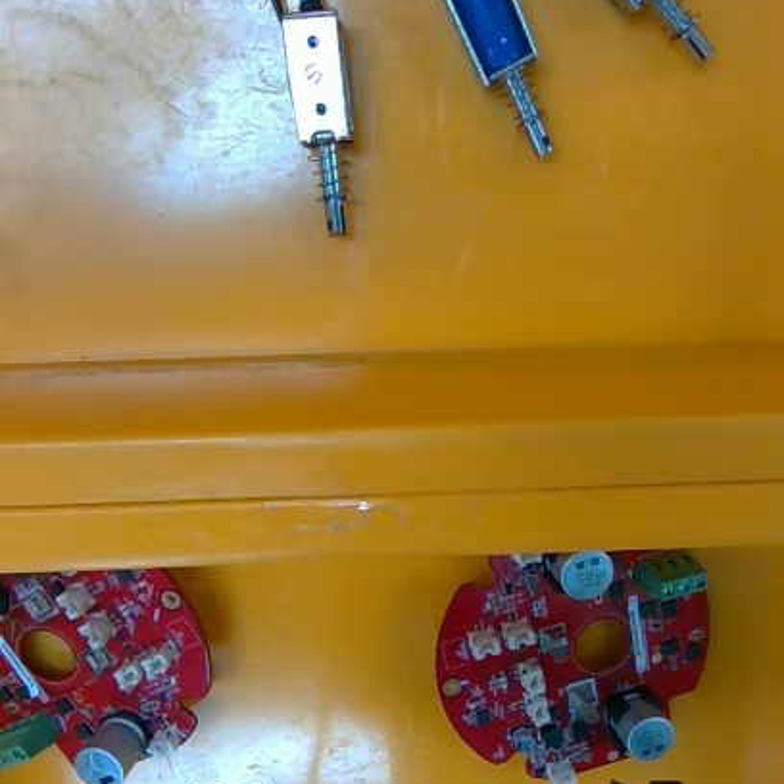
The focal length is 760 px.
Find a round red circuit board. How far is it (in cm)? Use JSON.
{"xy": [575, 665], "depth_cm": 24.0}
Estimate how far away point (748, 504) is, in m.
0.167
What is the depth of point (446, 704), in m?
0.236
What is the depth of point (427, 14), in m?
0.194
